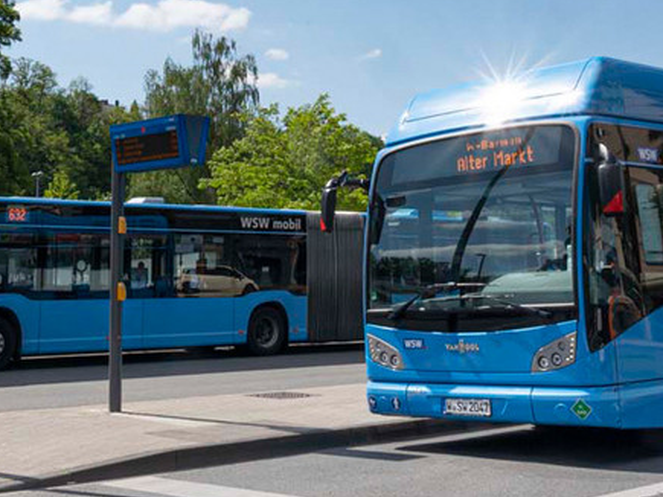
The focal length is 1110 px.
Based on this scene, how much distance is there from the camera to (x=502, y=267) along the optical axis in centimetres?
974

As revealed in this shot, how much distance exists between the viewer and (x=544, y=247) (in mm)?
9501

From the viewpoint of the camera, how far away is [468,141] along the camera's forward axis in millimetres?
10261

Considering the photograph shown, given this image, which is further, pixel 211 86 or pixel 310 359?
pixel 211 86

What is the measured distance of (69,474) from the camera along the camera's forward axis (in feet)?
28.8

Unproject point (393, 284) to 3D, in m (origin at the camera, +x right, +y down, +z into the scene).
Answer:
(0.58, 0.34, 10.52)

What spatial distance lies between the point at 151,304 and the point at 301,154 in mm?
30123

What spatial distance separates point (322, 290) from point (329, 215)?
1381 cm

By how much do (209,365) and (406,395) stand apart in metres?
11.4

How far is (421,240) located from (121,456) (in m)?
3.33

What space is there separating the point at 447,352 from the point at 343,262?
15.3m

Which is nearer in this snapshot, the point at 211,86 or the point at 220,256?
the point at 220,256

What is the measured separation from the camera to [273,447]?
10331 mm

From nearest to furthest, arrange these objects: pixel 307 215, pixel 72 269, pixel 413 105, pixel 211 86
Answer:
pixel 413 105 → pixel 72 269 → pixel 307 215 → pixel 211 86

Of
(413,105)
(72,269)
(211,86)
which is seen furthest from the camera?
(211,86)

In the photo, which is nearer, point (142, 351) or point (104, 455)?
point (104, 455)

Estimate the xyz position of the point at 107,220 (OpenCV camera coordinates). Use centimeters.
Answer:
(-422, -53, 2078)

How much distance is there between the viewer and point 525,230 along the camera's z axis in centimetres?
963

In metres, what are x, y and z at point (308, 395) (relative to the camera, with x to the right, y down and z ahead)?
(-0.31, 1.96, 14.87)

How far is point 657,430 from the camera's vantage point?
37.5ft

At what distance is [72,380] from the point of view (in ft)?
58.7

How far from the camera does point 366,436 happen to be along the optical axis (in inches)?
441

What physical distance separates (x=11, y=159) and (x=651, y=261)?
30.8 meters
